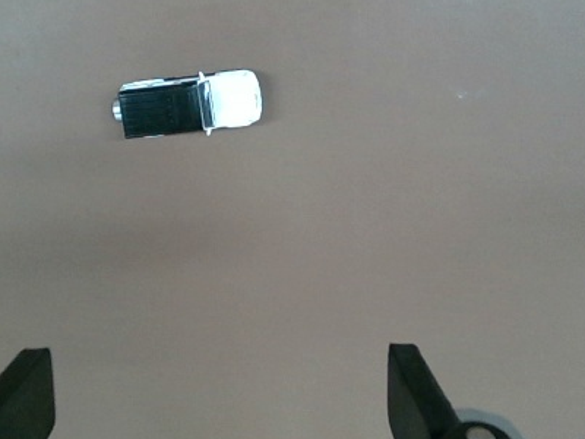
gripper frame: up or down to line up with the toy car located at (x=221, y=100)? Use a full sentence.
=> In the end effector's frame, pointing straight at the toy car located at (x=221, y=100) requires the gripper to move up.
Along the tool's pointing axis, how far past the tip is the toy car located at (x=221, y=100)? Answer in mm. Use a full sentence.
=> The approach depth from the fingertips to the toy car located at (x=221, y=100) is about 358 millimetres.
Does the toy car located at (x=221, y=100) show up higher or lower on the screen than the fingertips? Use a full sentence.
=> In the 2D image, the toy car located at (x=221, y=100) appears higher than the fingertips.
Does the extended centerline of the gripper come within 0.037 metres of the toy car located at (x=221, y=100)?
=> No.
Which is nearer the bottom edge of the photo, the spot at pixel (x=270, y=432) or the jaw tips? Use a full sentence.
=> The spot at pixel (x=270, y=432) is closer to the bottom edge than the jaw tips.
